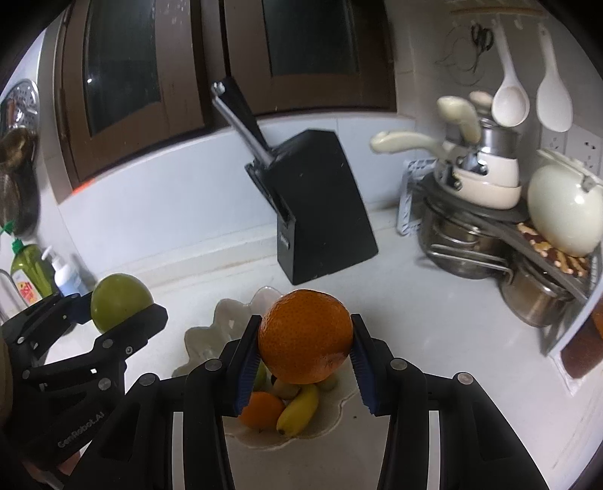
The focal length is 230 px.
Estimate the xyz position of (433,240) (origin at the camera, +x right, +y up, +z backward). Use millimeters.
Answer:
(228, 33, -364)

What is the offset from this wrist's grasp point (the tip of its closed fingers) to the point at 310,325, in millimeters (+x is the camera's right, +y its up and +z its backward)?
(1, 11, 41)

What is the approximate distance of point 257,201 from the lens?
403 mm

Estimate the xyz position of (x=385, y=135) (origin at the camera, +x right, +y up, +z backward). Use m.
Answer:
(0.098, 0.149, -0.240)

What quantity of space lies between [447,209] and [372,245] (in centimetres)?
15.0

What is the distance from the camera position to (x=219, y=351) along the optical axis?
0.828 ft

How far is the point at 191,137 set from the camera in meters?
0.326

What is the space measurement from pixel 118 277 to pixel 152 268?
34.2 cm

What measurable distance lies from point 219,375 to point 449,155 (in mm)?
401

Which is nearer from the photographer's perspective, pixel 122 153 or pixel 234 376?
pixel 234 376

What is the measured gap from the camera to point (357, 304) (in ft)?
1.106

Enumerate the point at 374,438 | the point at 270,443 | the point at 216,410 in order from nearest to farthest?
the point at 216,410, the point at 270,443, the point at 374,438

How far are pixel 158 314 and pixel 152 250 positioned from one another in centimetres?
35.0

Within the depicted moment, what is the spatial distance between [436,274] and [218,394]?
0.400 meters

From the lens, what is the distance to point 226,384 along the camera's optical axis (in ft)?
0.227

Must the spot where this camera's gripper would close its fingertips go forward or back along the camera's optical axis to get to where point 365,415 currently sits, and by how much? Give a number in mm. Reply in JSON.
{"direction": "forward", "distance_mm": 73}

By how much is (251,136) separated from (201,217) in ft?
0.679

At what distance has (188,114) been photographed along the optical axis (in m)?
0.293

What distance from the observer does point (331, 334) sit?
0.088 metres

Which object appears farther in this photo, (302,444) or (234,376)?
(302,444)

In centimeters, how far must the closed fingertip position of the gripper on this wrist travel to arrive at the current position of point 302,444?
16.4

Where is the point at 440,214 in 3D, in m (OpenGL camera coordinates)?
(0.229, 0.076, -0.342)

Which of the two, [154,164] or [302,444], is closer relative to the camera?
[302,444]

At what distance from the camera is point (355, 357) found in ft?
0.305

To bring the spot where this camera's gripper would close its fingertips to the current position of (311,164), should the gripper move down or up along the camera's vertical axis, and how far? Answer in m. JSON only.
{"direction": "up", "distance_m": 0.156}

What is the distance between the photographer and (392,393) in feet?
0.208

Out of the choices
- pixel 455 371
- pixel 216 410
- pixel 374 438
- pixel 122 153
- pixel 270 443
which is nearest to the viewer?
pixel 216 410
